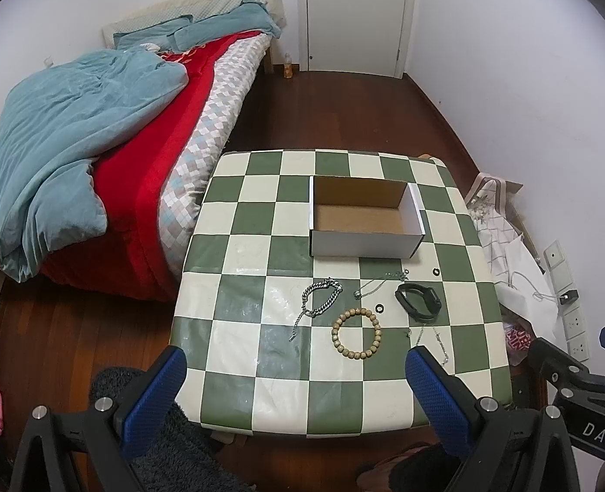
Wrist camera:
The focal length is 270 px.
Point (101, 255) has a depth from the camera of 52.8cm.
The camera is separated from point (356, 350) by 35.6cm.
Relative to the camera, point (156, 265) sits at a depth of 53.3cm.
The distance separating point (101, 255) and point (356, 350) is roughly 62.0cm.
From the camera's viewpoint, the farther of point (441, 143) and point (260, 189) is point (441, 143).
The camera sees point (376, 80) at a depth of 195.9cm.
